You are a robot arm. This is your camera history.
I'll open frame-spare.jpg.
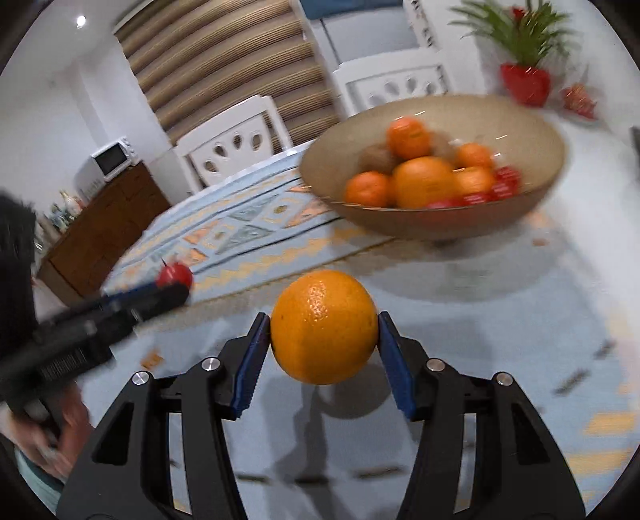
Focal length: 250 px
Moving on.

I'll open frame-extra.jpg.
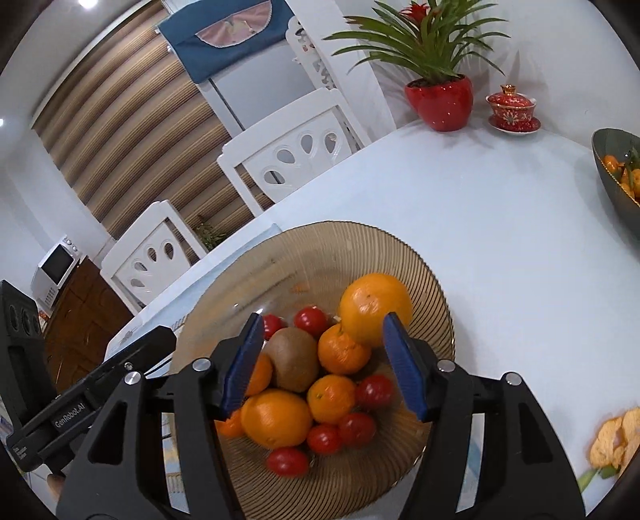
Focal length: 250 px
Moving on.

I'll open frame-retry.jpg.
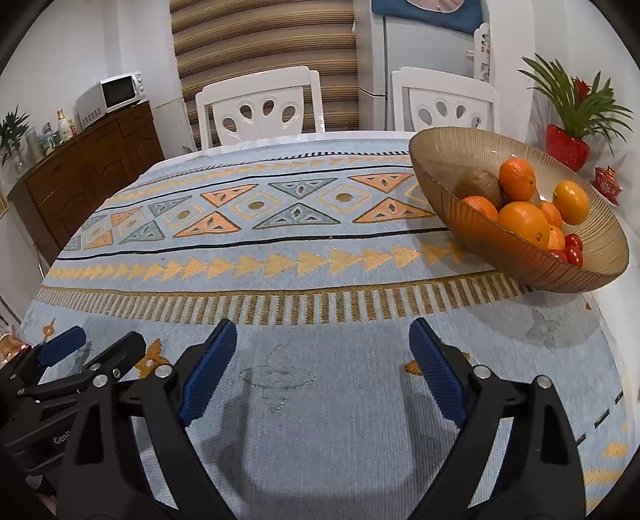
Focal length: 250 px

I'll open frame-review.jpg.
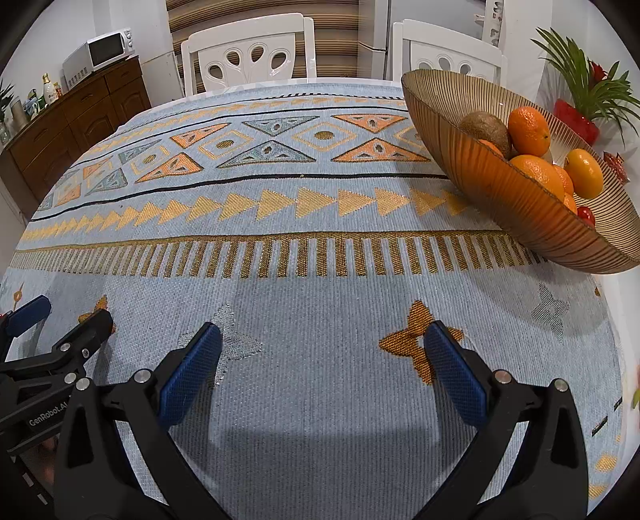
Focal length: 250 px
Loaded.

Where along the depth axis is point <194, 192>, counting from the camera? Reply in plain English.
I'd say 7.0in.
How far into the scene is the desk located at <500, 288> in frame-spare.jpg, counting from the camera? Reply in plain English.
5.4in from the camera.
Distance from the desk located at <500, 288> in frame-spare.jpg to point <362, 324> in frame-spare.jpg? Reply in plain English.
It comes to 4.5in.
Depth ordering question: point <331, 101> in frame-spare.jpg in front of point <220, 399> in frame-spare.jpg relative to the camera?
no
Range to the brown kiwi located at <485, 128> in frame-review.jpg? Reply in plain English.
Maybe 5.4in.
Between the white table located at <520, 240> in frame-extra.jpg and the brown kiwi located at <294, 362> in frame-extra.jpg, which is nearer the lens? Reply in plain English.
The brown kiwi.
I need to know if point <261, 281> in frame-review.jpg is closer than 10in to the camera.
yes
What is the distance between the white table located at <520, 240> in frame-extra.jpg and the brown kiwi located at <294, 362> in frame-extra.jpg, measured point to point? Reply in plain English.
Somewhere around 10.7in.
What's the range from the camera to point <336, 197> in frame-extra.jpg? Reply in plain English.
Approximately 17.6in.
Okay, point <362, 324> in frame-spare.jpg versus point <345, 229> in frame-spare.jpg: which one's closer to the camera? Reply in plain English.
Closer: point <362, 324> in frame-spare.jpg
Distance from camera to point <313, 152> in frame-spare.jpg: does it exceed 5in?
yes
